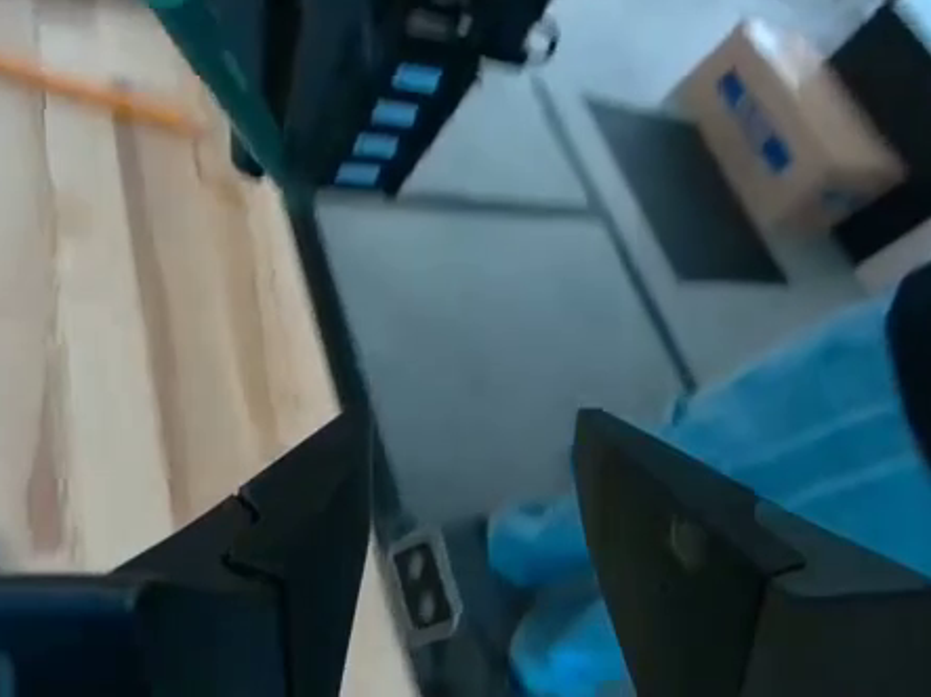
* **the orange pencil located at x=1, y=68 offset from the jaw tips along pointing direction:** 0.32 m
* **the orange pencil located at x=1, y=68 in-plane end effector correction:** 0.25 m to the left, 0.06 m up
